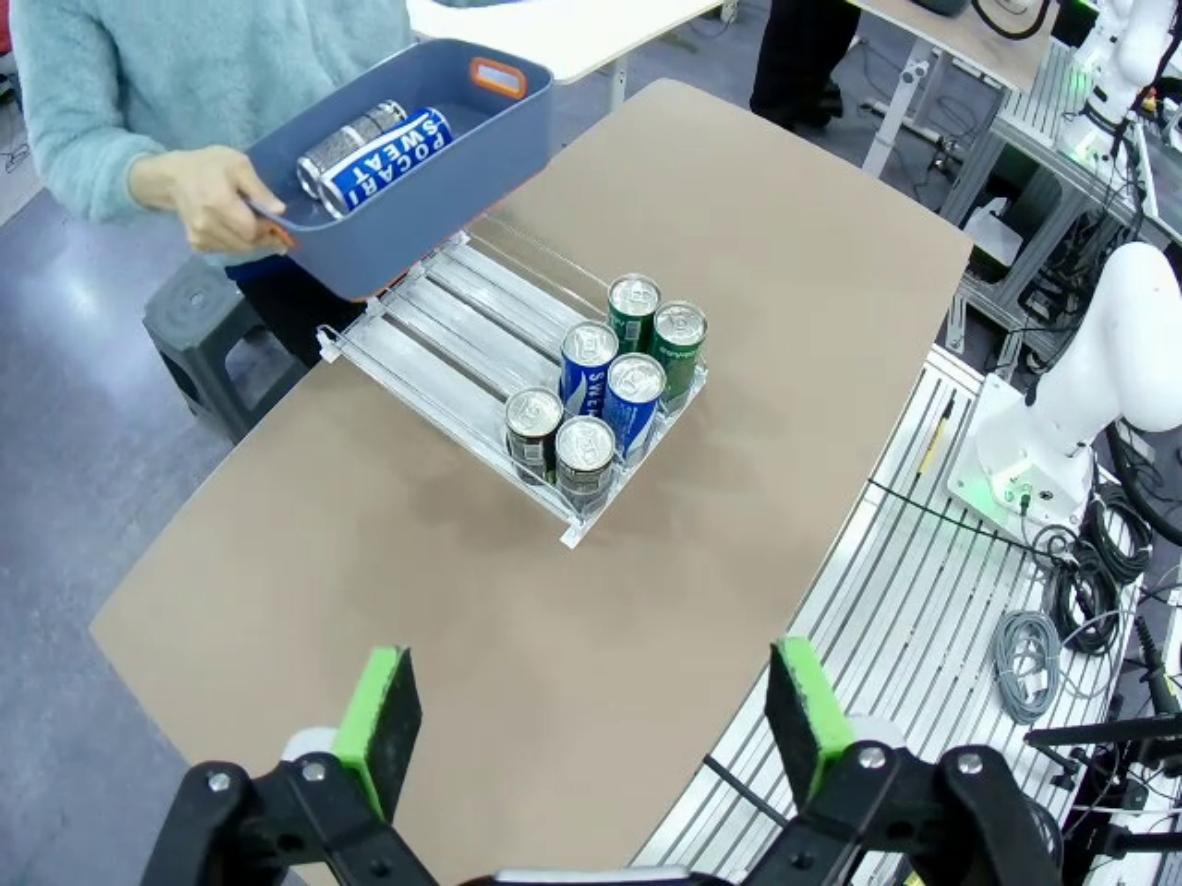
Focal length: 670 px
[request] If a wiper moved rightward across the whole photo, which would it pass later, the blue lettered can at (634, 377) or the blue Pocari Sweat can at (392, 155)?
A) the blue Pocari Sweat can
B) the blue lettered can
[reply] B
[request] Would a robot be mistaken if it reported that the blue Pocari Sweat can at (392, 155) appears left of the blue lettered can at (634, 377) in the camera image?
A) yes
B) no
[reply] B
